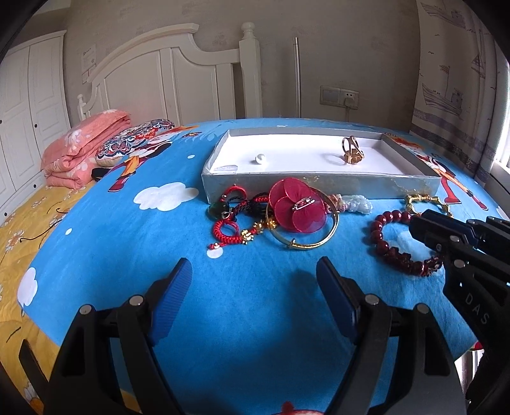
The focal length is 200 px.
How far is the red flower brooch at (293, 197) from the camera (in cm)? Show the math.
Real span ≈ 4.7 cm
Endpoints: (285, 178), (309, 232)
Span in the image = √((309 - 285)² + (232 - 178)²) = 59 px
Depth = focal length · real span / span in the image = 200 · 4.7 / 59 = 15.9 cm
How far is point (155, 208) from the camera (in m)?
0.196
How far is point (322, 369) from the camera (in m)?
0.073
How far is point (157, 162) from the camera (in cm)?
30.9
